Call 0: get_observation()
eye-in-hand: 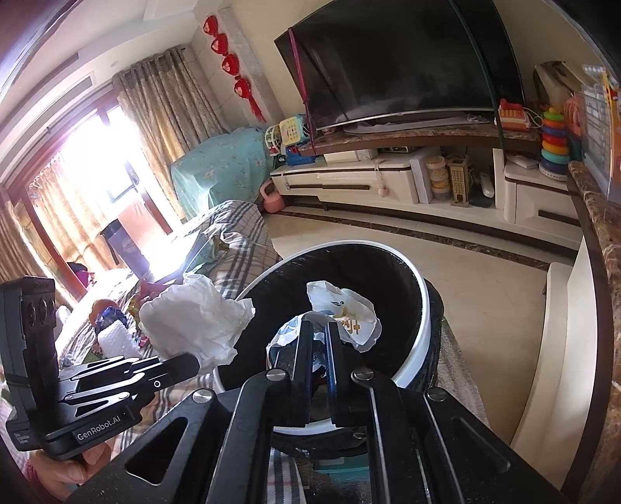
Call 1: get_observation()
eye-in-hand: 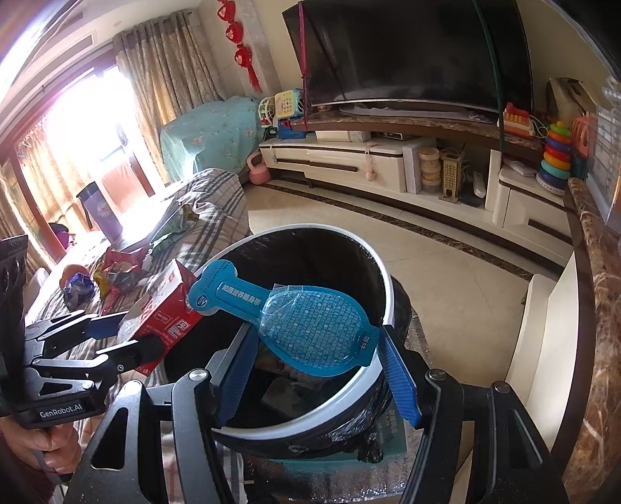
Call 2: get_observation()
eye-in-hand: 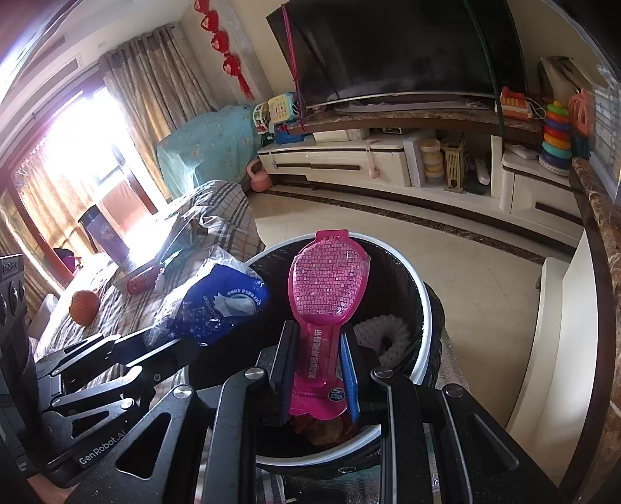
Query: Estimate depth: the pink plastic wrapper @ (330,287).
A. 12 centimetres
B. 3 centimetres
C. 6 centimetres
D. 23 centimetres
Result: A
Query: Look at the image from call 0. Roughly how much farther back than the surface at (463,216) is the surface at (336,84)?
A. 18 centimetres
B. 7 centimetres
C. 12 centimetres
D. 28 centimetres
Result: A
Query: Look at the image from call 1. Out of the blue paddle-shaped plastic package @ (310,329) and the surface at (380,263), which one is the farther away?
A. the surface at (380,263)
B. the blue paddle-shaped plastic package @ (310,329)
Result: A
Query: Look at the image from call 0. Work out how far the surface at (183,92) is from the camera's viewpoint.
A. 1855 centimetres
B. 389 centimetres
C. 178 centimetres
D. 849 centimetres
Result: C
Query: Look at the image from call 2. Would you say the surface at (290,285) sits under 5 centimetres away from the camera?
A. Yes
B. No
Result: B
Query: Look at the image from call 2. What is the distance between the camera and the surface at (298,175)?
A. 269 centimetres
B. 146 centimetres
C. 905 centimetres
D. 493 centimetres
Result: B
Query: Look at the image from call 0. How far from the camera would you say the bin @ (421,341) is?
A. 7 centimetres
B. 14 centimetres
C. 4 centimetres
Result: B
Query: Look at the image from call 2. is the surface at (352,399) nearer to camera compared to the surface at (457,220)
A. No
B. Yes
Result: B
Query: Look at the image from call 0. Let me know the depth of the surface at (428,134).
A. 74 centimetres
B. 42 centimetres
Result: A
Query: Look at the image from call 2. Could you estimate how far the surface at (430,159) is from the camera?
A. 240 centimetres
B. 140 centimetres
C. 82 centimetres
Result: C
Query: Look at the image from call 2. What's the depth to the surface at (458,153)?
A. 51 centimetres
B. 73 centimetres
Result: B
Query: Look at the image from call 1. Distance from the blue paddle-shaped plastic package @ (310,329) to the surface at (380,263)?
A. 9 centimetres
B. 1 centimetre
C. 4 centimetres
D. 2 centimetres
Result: A
